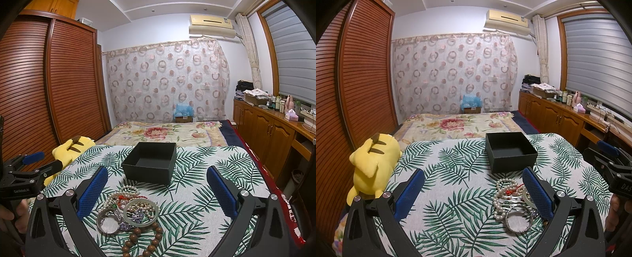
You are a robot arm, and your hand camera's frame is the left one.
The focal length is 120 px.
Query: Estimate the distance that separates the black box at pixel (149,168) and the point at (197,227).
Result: 0.17 meters.
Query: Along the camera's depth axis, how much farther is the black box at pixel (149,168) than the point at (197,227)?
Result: 0.11 meters.
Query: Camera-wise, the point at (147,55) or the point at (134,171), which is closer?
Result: The point at (134,171).
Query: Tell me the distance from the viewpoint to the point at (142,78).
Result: 2.06 meters.
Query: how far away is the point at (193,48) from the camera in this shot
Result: 1.69 meters.
